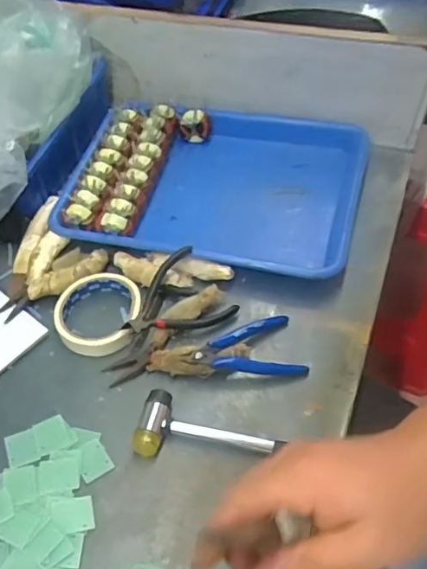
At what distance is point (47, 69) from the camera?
2.104 feet

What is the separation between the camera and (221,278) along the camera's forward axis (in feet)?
2.003

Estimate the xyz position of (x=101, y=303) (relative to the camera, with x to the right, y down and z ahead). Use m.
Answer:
(-0.123, 0.025, 0.600)

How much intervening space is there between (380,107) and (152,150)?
0.887 feet

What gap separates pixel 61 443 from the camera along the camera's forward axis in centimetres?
49.2

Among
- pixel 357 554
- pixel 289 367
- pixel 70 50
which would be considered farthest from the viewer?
pixel 70 50

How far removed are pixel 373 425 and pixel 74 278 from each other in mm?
340

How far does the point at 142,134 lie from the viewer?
0.729 m

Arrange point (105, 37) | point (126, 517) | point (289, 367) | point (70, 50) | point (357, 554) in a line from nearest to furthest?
point (357, 554)
point (126, 517)
point (289, 367)
point (70, 50)
point (105, 37)

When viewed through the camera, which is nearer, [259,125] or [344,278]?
[344,278]

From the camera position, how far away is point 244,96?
792 millimetres

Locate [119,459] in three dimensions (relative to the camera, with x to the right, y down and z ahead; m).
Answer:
(-0.086, 0.161, 0.485)

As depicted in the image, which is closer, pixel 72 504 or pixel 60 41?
pixel 72 504

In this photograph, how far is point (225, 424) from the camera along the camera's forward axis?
514 mm

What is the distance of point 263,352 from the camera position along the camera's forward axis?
1.849 feet

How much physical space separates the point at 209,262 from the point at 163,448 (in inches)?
8.35

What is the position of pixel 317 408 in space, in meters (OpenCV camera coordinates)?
(0.093, 0.119, 0.524)

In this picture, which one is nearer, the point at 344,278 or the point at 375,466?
the point at 375,466

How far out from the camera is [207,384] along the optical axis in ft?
1.800

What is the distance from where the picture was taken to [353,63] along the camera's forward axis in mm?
673

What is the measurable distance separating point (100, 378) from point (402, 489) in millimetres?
322

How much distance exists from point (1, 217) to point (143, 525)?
0.392m

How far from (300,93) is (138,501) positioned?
532mm
